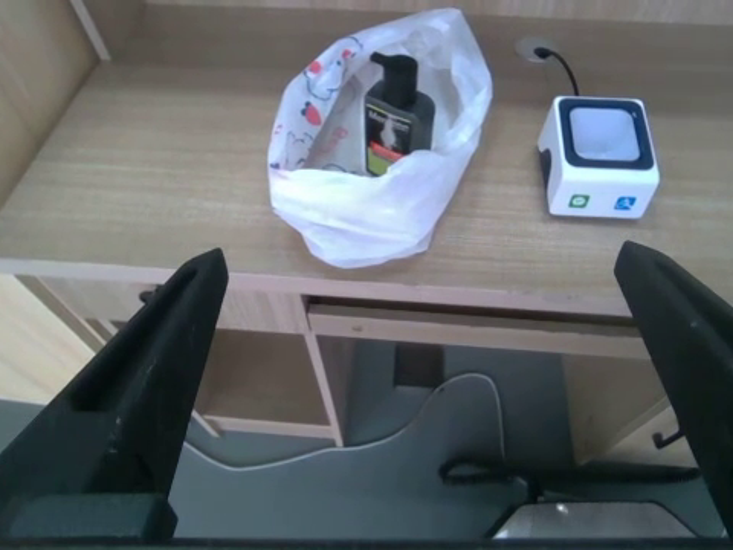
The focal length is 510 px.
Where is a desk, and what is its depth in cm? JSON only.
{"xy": [159, 168], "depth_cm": 55.7}
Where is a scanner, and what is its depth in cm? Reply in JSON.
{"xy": [602, 145], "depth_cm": 49.1}
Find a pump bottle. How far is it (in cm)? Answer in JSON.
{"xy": [396, 113], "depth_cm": 46.4}
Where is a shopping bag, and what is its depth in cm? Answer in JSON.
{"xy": [359, 229], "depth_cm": 44.2}
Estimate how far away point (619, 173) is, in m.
0.476
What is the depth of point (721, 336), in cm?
9.8
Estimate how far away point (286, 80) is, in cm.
64.3
